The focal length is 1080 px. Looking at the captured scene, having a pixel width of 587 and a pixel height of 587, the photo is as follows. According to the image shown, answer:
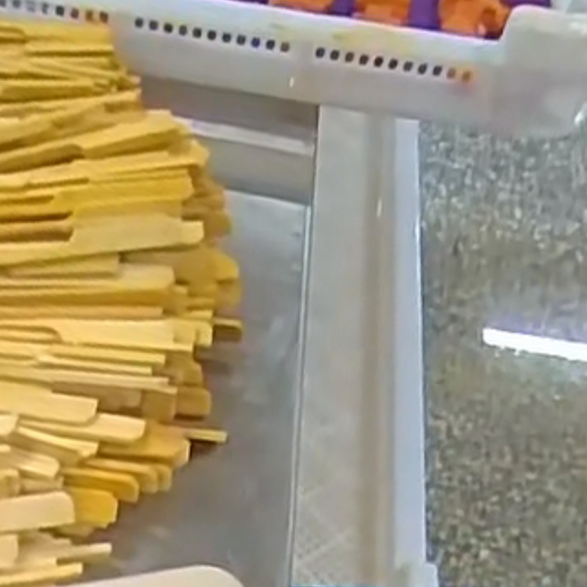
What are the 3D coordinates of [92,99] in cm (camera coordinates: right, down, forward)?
(-8.8, -8.5, 47.3)

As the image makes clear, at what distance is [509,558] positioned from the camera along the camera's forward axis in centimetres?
144.6

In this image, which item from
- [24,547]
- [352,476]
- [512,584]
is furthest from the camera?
[512,584]

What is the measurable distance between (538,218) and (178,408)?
1.603m

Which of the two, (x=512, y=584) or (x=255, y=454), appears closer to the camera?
(x=255, y=454)

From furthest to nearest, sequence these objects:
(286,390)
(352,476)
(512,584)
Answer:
(512,584), (352,476), (286,390)

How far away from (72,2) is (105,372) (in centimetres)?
24.5

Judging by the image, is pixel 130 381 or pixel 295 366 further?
pixel 295 366

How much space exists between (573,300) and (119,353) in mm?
1507

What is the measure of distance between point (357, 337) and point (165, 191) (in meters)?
0.535

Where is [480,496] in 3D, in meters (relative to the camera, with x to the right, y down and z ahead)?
(0.254, 0.278, 1.509)

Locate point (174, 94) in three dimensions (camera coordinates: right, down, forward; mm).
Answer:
(-59, -98, 532)

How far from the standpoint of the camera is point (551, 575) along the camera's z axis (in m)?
1.451

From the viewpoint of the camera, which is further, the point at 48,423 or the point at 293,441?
the point at 293,441

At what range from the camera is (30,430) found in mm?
357

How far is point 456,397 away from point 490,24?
1.060 meters

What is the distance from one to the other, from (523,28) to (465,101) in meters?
0.060

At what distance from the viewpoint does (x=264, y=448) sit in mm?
410

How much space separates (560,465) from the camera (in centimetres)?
156.5

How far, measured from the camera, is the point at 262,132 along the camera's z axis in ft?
1.761

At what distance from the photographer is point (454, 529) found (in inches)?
57.77

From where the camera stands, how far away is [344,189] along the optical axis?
0.944m

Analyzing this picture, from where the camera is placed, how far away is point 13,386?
1.206ft
